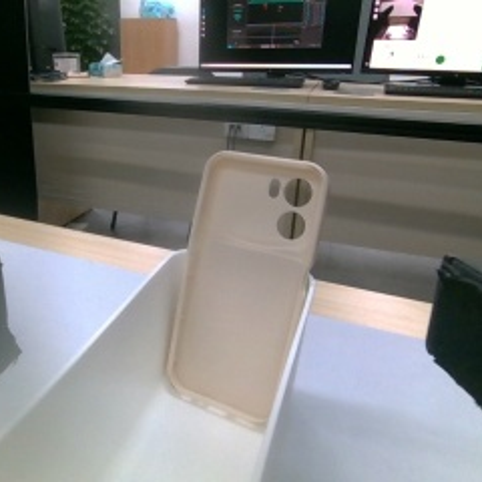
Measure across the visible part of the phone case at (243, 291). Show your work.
True size ≈ 17.0 cm
Edges: (221, 410), (269, 158)
Size in pixels = √((269 − 221)² + (410 − 158)²) = 257 px
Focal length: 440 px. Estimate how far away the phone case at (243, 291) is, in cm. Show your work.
Depth = focal length × true size ÷ size in pixels = 440 × 17.0 ÷ 257 = 29.1 cm
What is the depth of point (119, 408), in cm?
25.1
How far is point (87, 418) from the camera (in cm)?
21.8
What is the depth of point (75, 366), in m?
0.20
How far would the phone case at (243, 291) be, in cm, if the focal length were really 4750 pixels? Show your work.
Depth = focal length × true size ÷ size in pixels = 4750 × 17.0 ÷ 257 = 314.2 cm
